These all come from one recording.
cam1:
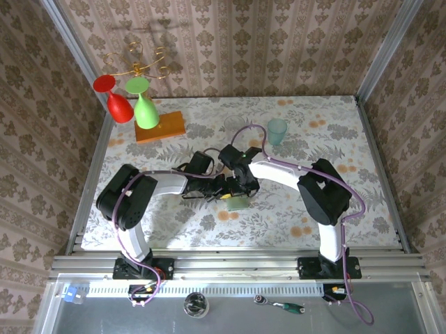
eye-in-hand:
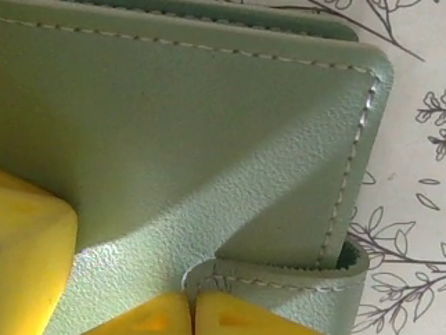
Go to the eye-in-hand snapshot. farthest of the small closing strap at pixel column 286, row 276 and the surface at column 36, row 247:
small closing strap at pixel column 286, row 276
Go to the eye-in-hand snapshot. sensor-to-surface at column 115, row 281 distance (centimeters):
9.9
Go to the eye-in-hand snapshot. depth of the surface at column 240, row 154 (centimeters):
8.8
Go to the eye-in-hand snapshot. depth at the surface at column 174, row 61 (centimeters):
8.1
